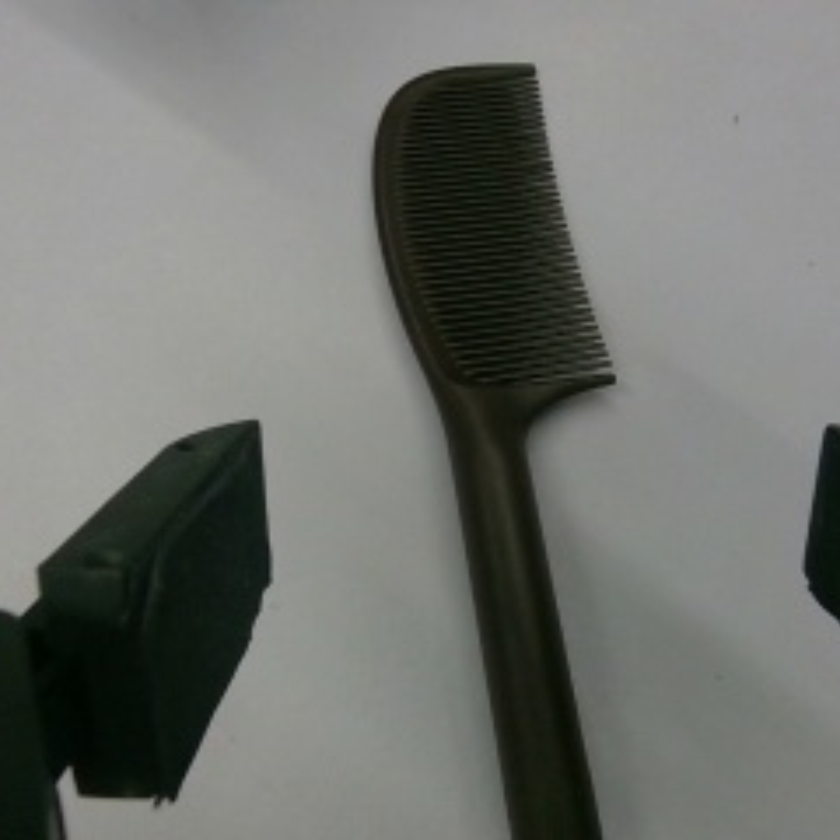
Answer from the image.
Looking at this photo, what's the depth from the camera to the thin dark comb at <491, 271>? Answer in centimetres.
about 20.2 cm
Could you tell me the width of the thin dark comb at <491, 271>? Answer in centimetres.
about 4.7 cm
